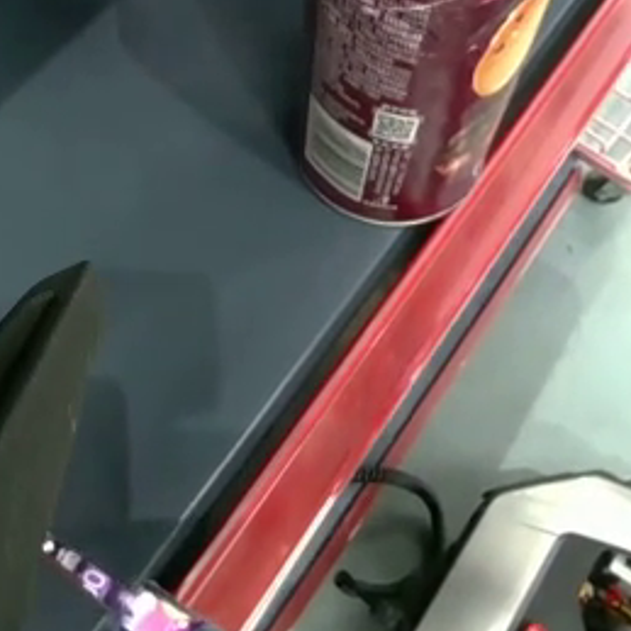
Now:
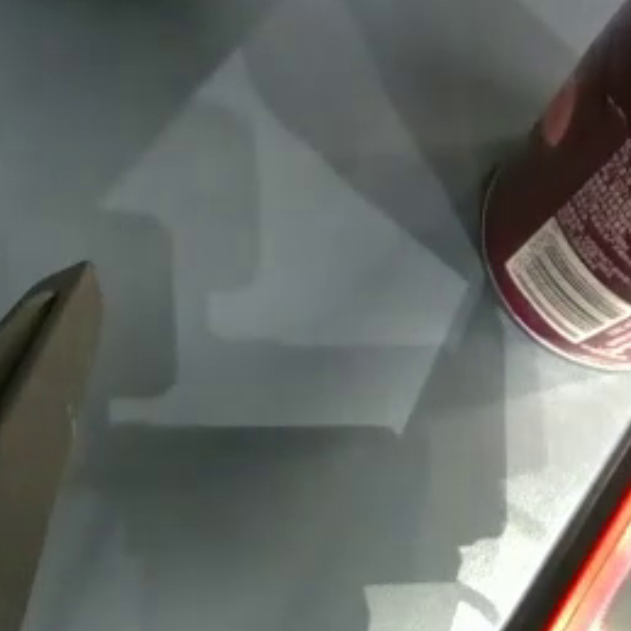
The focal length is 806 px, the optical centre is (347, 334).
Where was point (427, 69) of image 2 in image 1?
out of view
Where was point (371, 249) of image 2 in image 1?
[230, 103]
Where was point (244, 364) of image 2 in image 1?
[136, 173]
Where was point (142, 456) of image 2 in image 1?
[60, 230]
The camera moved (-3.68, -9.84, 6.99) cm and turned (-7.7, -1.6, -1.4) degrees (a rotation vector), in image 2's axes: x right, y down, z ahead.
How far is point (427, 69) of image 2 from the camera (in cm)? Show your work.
Match in image 1: out of view, so can't triangulate
Depth ~ 21.2 cm
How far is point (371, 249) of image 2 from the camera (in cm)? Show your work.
Match in image 1: (230, 103)
Lens distortion: small
Corrected for the turn = (230, 103) rotated by (7.7, 1.6, 1.4) degrees = (255, -21)
Disparity in y = -21 - 249 = -270 px
Pixels from centre = -21 - 334 = -355 px
Depth = (focal length * move down - pixels from centre * move ahead) / disparity = (806 * (-9.84) - (-355) * 6.99) / (-270) = (-7931.04 - (-2481.45)) / (-270) = -5449.59 / (-270) = 20.2 cm
